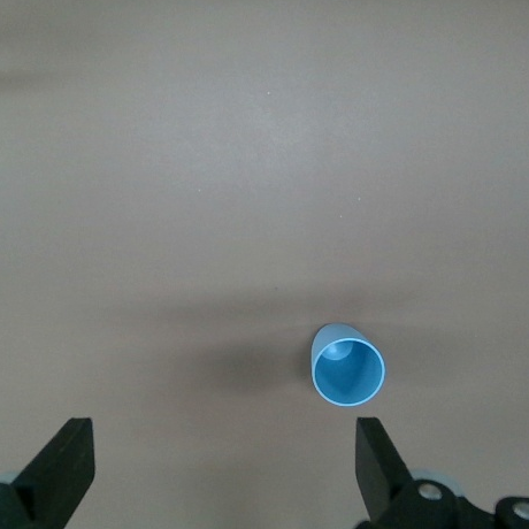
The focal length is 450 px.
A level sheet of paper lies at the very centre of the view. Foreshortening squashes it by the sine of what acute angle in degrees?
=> 81
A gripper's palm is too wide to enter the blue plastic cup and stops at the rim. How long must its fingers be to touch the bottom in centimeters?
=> 9.5
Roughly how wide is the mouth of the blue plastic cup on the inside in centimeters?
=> 7.2
